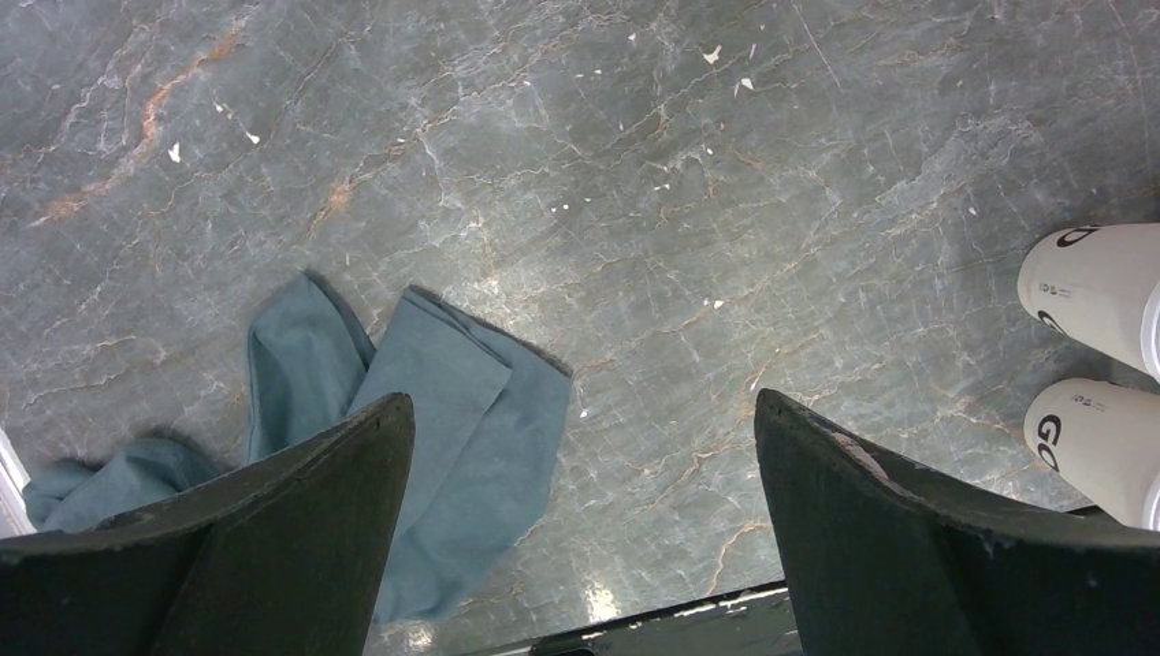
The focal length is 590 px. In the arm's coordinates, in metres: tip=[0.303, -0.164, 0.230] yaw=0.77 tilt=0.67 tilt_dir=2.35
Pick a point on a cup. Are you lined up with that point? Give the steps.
Cup: pixel (1093, 420)
Going straight down, the gripper lands at: (586, 284)
Offset right in the picture ≈ 0.292 m
Offset up in the picture ≈ -0.073 m
Picture right, in the arm's axes = (cos(yaw), sin(yaw)) = (cos(0.77), sin(0.77)) = (0.718, 0.696)
Picture up, in the arm's axes = (-sin(yaw), cos(yaw)) = (-0.696, 0.718)
Move = offset right * picture right + offset up * picture up = 0.292 * (0.718, 0.696) + (-0.073) * (-0.696, 0.718) = (0.260, 0.151) m
New position = tip + move = (0.303, -0.164) + (0.260, 0.151) = (0.563, -0.013) m
Distance to move = sqrt(0.260^2 + 0.151^2) = 0.301 m
Lined up (within 0.02 m)? 0.301 >= 0.02, so no
